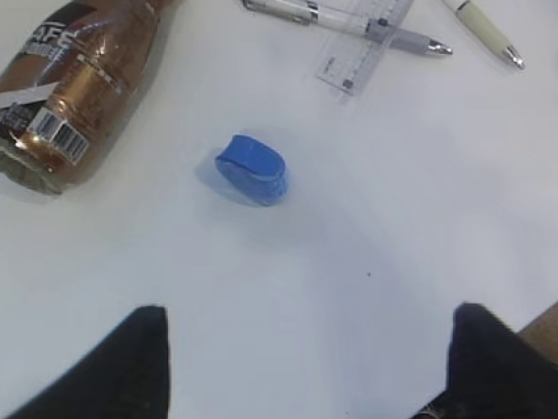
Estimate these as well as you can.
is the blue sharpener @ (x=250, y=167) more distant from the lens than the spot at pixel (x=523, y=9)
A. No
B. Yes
A.
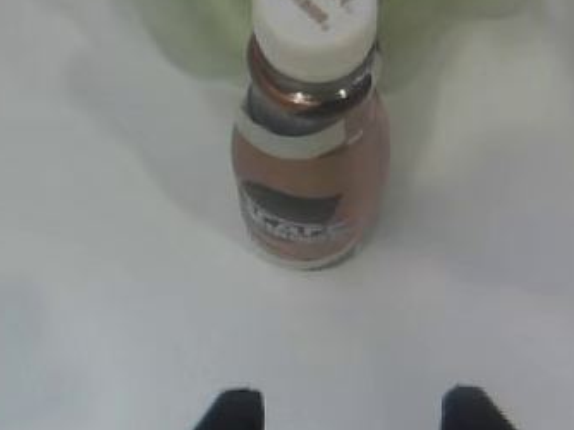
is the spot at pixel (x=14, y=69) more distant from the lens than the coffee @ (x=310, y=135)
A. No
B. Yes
B.
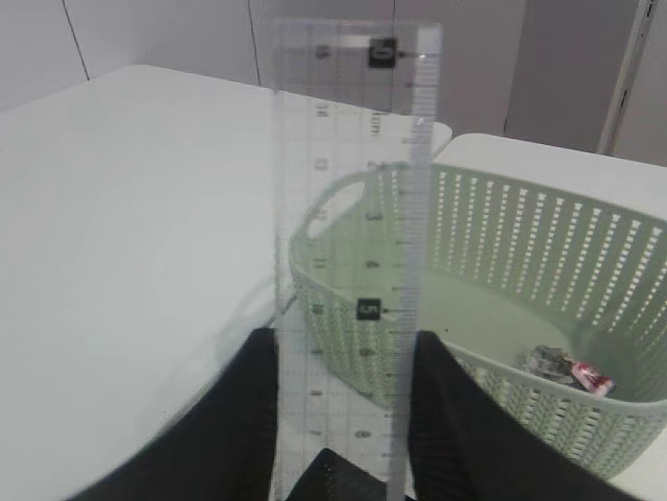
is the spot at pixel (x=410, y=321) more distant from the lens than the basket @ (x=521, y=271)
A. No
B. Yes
A.
